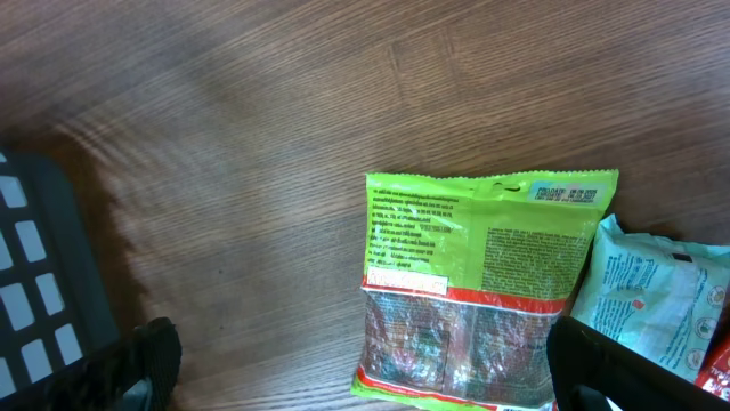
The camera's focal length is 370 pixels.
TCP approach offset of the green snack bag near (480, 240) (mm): 118
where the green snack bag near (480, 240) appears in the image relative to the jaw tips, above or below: above
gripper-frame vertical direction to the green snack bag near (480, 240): down
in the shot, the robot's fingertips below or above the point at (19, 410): above
